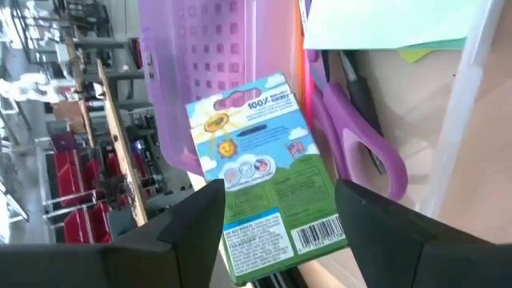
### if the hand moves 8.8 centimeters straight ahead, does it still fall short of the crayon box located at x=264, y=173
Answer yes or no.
No

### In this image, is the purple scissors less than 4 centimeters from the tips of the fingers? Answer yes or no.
No

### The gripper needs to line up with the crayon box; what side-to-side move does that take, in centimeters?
0.7 left

